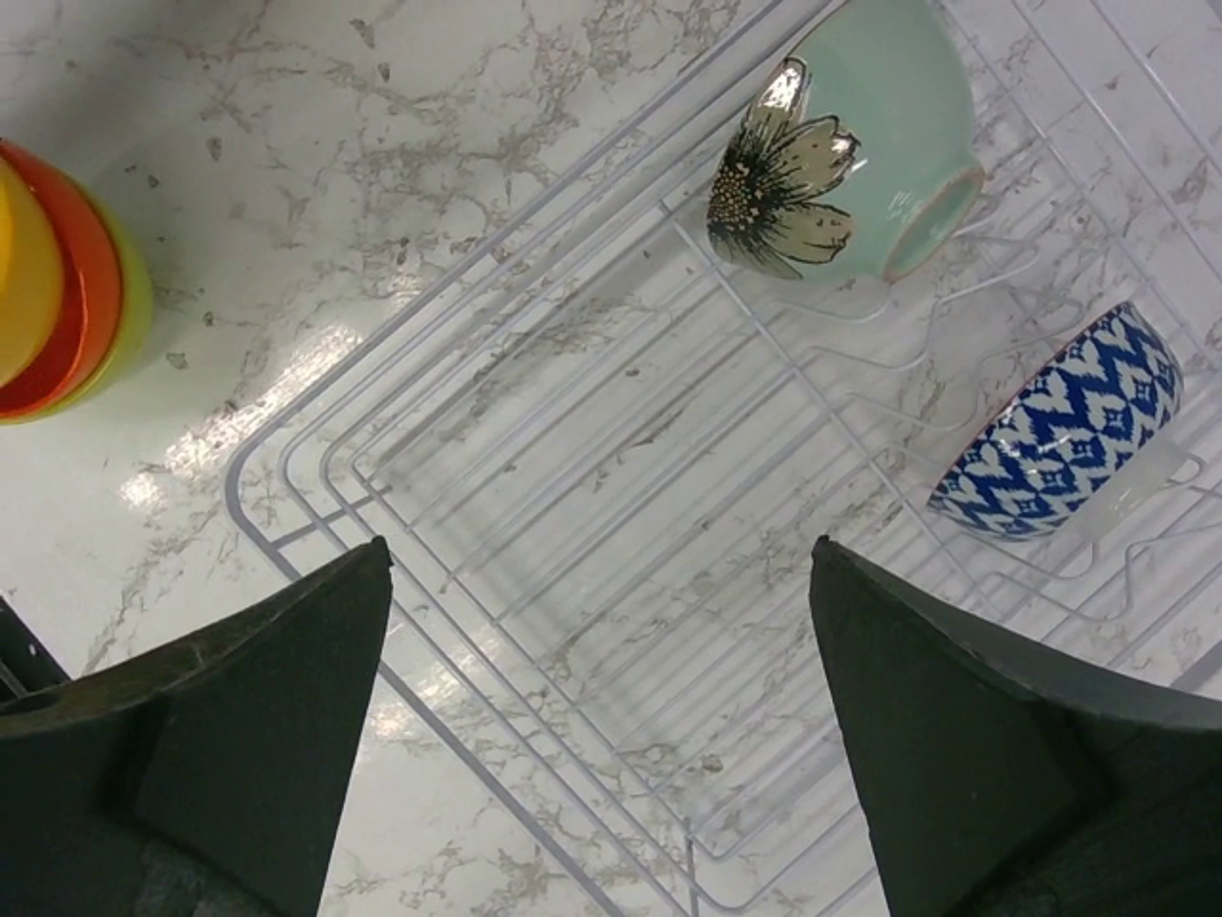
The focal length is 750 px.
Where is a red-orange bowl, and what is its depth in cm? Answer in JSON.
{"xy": [86, 325], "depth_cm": 28.4}
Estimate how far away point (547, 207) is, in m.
0.37
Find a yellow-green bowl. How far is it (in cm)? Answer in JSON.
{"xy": [138, 287], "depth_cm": 31.8}
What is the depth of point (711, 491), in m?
0.38
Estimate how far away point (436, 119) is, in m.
0.36
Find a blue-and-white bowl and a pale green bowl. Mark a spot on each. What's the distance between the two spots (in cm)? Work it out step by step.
Blue-and-white bowl: pixel (1072, 430), depth ≈ 27.1 cm
Pale green bowl: pixel (850, 172), depth ≈ 25.9 cm
Difference across the image ≈ 12.3 cm
Depth difference = 27.1 − 25.9 = 1.2 cm
Distance = √(difference across the image² + depth difference²) = √(12.3² + 1.2²) = 12.4 cm
